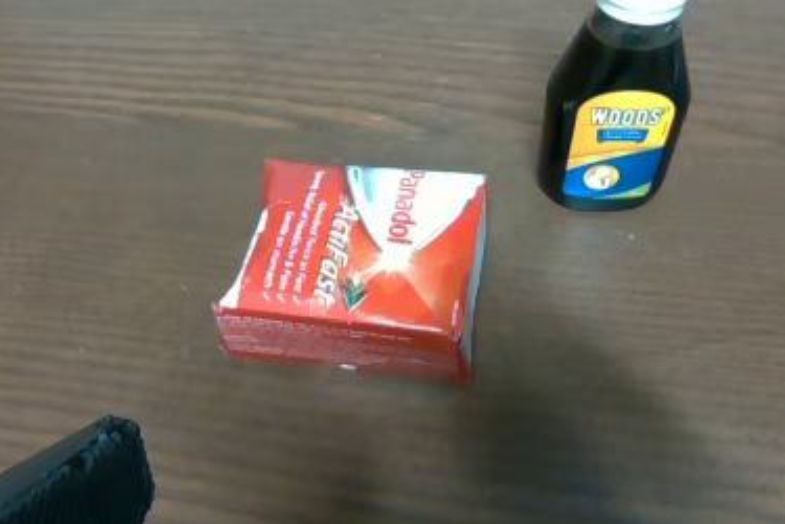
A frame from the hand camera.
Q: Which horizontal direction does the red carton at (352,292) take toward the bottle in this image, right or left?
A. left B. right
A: B. right
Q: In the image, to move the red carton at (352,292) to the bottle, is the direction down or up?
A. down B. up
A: B. up
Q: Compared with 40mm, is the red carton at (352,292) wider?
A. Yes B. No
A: A. Yes
